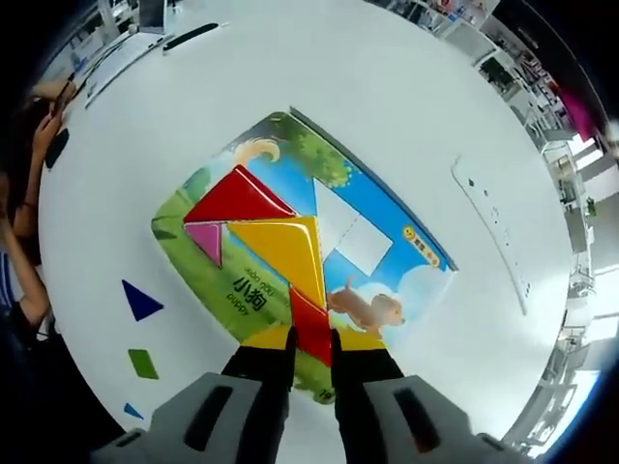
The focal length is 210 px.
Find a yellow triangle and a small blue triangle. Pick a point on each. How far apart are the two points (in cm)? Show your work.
Yellow triangle: at (284, 244), depth ≈ 12.8 cm
Small blue triangle: at (145, 306), depth ≈ 12.5 cm
Gap across the image ≈ 13.9 cm
Depth gap = 12.8 - 12.5 = 0.3 cm
Straight-line distance = √(gap across the image² + depth gap²) = √(13.9² + 0.3²) = 13.9 cm
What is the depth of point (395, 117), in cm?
20.1
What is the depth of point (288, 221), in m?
0.13
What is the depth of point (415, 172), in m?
0.18
